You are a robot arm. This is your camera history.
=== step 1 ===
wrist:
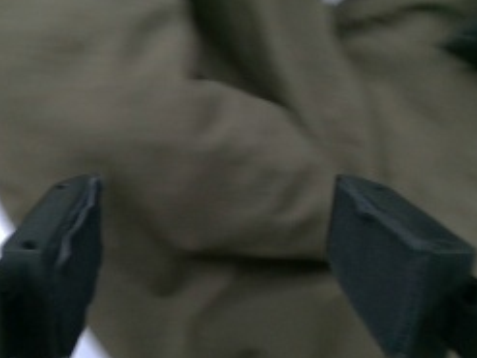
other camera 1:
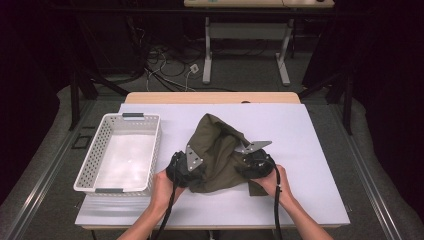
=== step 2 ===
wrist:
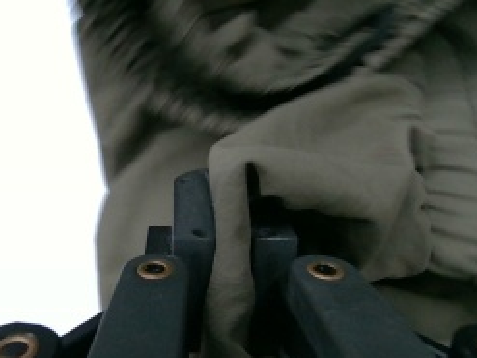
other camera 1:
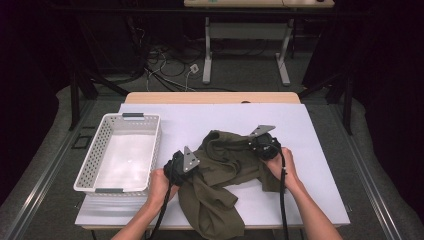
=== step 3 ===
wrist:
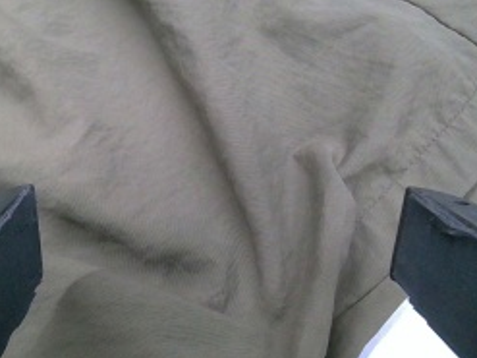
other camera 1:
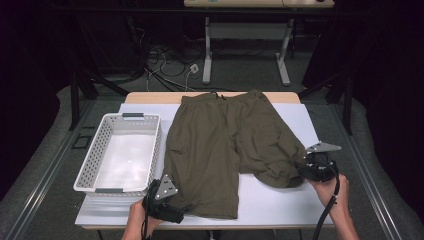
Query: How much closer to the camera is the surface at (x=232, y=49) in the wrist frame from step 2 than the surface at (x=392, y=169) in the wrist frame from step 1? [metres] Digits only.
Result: 0.057
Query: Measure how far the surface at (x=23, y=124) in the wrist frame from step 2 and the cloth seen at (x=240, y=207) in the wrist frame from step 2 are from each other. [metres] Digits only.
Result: 0.222
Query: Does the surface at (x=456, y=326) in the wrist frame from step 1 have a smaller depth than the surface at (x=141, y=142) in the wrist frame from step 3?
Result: yes
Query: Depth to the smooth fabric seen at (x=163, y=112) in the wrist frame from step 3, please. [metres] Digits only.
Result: 0.166
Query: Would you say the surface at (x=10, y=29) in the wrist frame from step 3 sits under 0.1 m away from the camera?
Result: no
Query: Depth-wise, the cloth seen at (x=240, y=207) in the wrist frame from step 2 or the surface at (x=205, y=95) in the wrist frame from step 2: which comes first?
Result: cloth seen at (x=240, y=207) in the wrist frame from step 2
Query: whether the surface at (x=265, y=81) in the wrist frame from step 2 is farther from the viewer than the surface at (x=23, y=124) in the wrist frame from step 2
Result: no
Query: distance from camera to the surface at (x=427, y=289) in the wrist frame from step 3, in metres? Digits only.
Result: 0.090
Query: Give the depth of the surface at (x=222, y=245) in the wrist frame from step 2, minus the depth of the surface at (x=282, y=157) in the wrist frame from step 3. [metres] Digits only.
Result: -0.077
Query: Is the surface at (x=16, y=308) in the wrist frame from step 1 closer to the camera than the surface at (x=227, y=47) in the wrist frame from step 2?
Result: yes
